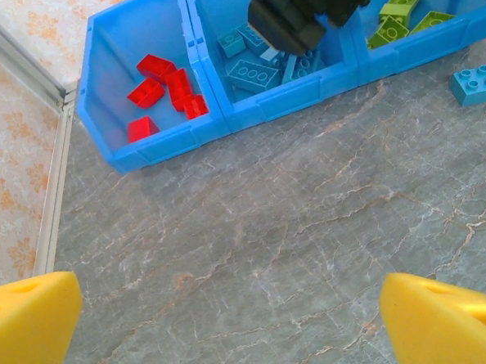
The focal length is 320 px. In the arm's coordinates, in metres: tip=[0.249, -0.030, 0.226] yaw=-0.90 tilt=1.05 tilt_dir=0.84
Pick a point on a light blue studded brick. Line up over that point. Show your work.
Light blue studded brick: at (231, 42)
Where the gripper would land: (307, 344)
Error right in the image ≈ -0.054 m
Error up in the image ≈ 0.391 m
Image right, in the arm's axes = (cos(yaw), sin(yaw)) = (cos(-0.90), sin(-0.90)) = (0.622, -0.783)
Image up, in the arm's axes = (-sin(yaw), cos(yaw)) = (0.783, 0.622)
Move = error right · image right + error up · image up = -0.054 · (0.622, -0.783) + 0.391 · (0.783, 0.622) = (0.273, 0.285) m
New position = tip + move = (0.249, -0.030) + (0.273, 0.285) = (0.522, 0.255) m
Length of the move = √(0.273² + 0.285²) = 0.395 m
Lined up already (within 0.02 m)? 0.395 ≥ 0.02, so no
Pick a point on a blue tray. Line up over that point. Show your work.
Blue tray: at (199, 6)
Where the gripper would land: (307, 344)
Error right in the image ≈ -0.078 m
Error up in the image ≈ 0.390 m
Image right, in the arm's axes = (cos(yaw), sin(yaw)) = (cos(-0.90), sin(-0.90)) = (0.622, -0.783)
Image up, in the arm's axes = (-sin(yaw), cos(yaw)) = (0.783, 0.622)
Move = error right · image right + error up · image up = -0.078 · (0.622, -0.783) + 0.390 · (0.783, 0.622) = (0.257, 0.304) m
New position = tip + move = (0.249, -0.030) + (0.257, 0.304) = (0.506, 0.274) m
Length of the move = √(0.257² + 0.304²) = 0.398 m
Lined up already (within 0.02 m)? 0.398 ≥ 0.02, so no
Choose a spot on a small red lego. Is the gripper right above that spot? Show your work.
Small red lego: at (141, 128)
Where the gripper would land: (307, 344)
Error right in the image ≈ -0.179 m
Error up in the image ≈ 0.254 m
Image right, in the arm's axes = (cos(yaw), sin(yaw)) = (cos(-0.90), sin(-0.90)) = (0.622, -0.783)
Image up, in the arm's axes = (-sin(yaw), cos(yaw)) = (0.783, 0.622)
Move = error right · image right + error up · image up = -0.179 · (0.622, -0.783) + 0.254 · (0.783, 0.622) = (0.088, 0.298) m
New position = tip + move = (0.249, -0.030) + (0.088, 0.298) = (0.337, 0.268) m
Length of the move = √(0.088² + 0.298²) = 0.311 m
Lined up (within 0.02 m)? 0.311 ≥ 0.02, so no
